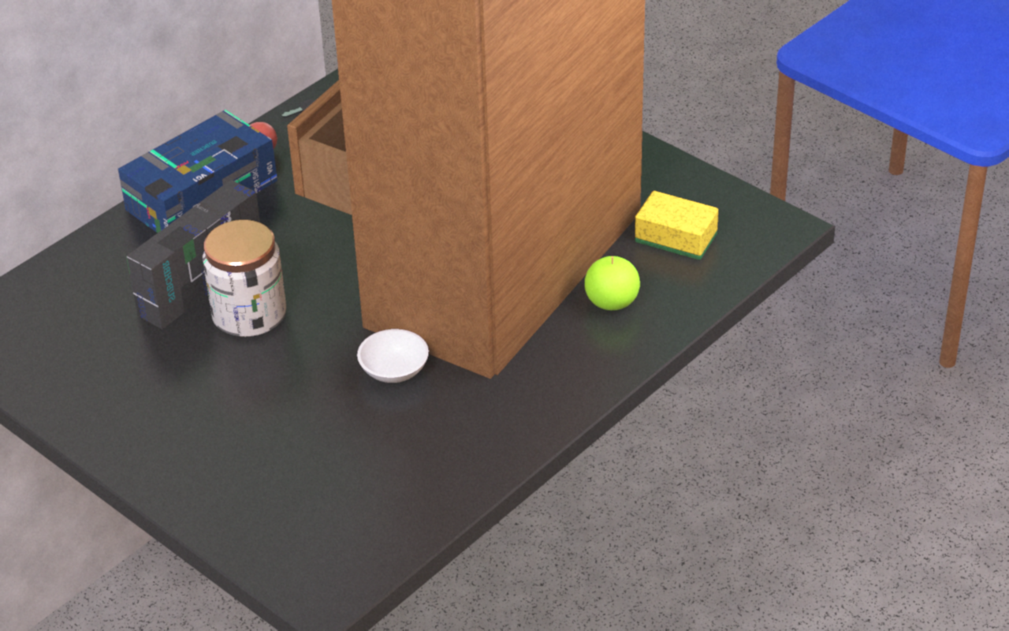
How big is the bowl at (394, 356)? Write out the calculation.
Real size ≈ 7.7 cm
Endpoints: (358, 356), (426, 356)
Size in the image = 426 − 358 = 68 px
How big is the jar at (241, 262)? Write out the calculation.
Real size ≈ 13.2 cm
Endpoints: (235, 221), (253, 335)
Size in the image = √((253 − 235)² + (335 − 221)²) = 115 px
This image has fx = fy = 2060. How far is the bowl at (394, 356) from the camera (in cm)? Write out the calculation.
Distance from the camera = focal length × real size / size in the image = 2060 × 7.7 / 68 = 233.3 cm
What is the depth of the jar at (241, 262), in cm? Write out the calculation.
Distance from the camera = focal length × real size / size in the image = 2060 × 13.2 / 115 = 236.5 cm
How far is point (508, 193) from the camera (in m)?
2.18
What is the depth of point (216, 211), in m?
2.40
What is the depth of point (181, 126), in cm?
291.3
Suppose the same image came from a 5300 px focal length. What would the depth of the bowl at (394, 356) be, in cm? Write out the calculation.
Distance from the camera = focal length × real size / size in the image = 5300 × 7.7 / 68 = 600.1 cm
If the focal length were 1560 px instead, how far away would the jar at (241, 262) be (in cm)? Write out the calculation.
Distance from the camera = focal length × real size / size in the image = 1560 × 13.2 / 115 = 179.1 cm
